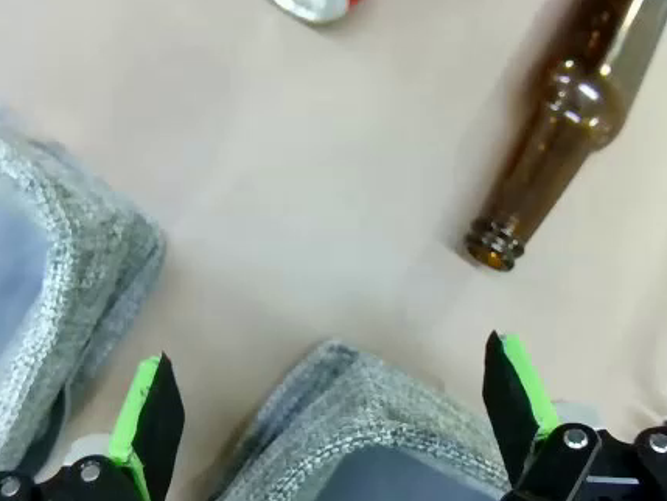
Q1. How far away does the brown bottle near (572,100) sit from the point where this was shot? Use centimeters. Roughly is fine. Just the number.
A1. 23

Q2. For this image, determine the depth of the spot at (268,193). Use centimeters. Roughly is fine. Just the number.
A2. 25

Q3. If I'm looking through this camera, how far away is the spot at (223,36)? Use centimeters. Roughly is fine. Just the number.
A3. 25

